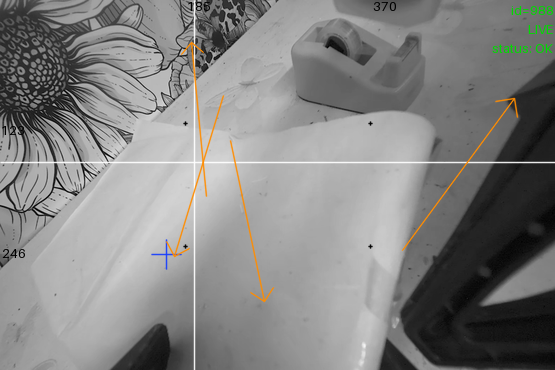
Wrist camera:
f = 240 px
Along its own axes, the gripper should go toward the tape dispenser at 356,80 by 3.3 inches to the right and 3.3 inches up.
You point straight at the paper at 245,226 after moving 0.3 inches to the left and 1.2 inches up.
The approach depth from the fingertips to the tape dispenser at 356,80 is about 6.6 inches.
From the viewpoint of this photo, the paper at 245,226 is 4.3 inches away.
